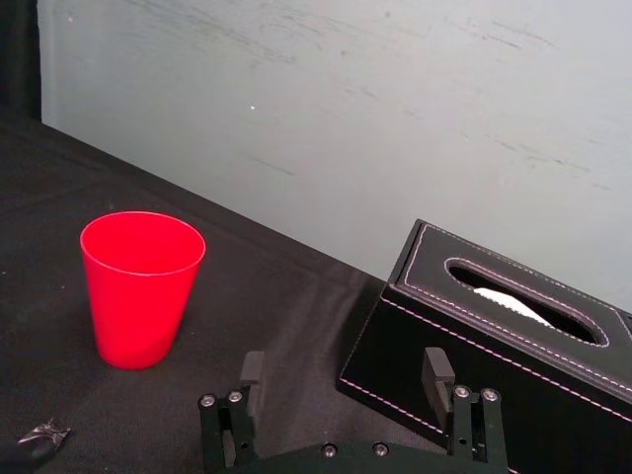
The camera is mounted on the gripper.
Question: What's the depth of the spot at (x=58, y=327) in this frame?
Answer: 246 mm

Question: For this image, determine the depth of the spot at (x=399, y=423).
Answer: 264 mm

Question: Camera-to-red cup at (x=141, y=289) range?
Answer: 195 mm

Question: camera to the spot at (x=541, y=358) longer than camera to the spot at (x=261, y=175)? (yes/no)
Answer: no

